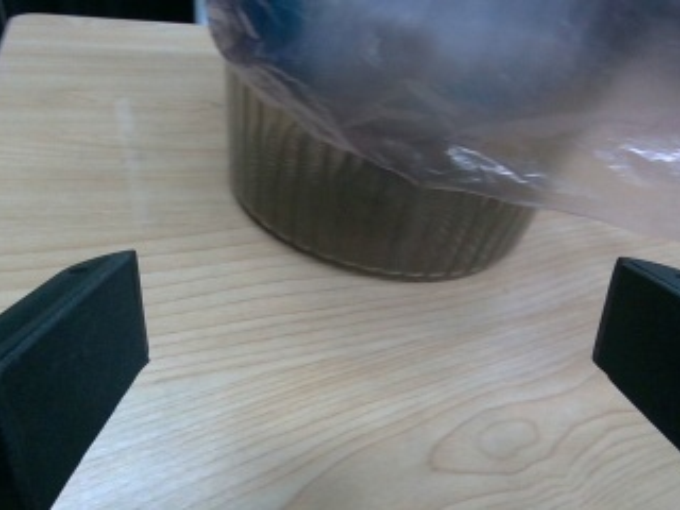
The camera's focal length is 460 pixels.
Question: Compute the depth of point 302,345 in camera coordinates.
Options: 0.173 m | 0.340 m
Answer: 0.173 m

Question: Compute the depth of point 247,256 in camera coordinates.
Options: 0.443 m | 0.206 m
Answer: 0.206 m

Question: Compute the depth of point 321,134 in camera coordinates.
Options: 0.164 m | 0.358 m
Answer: 0.164 m

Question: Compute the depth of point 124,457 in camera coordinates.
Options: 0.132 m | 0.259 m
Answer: 0.132 m

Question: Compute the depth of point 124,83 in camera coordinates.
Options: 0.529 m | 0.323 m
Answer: 0.323 m

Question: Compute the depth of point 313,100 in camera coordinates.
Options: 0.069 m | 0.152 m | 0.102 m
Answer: 0.152 m

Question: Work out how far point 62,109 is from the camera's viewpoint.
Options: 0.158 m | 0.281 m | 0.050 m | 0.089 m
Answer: 0.281 m

